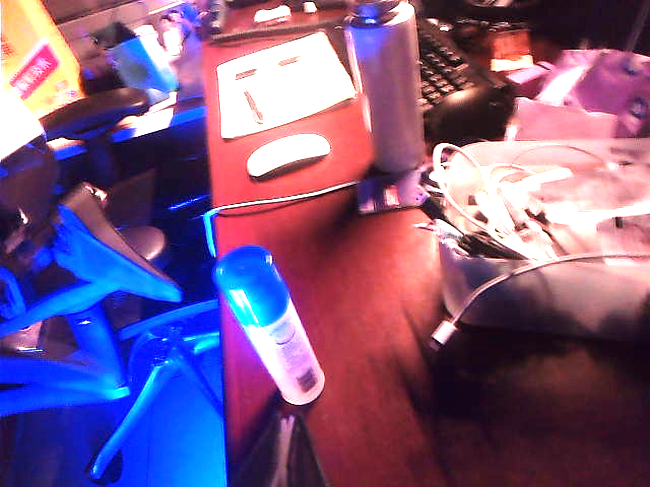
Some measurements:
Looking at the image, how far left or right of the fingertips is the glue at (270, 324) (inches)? 1.3 in to the left
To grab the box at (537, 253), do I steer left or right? Right
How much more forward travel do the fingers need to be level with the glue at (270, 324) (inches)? About 6.5 in
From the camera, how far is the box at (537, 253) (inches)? About 13.6 in
